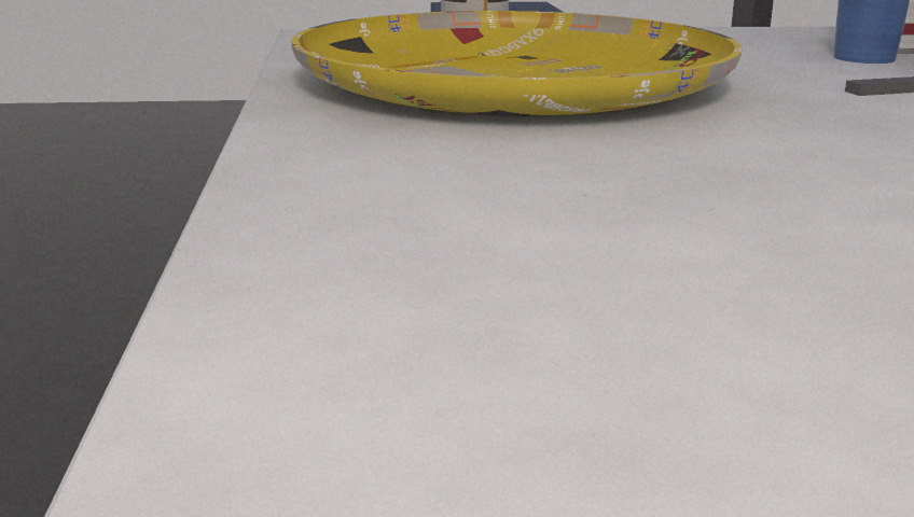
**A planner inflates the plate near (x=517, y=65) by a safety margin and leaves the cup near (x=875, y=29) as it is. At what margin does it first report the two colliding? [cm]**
12.7 cm

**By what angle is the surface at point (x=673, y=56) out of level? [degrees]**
26 degrees

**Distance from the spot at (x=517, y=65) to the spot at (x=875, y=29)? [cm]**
25.5 cm

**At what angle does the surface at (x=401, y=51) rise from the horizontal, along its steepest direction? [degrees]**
21 degrees

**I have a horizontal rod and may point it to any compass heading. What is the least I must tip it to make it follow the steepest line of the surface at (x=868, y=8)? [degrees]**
88 degrees

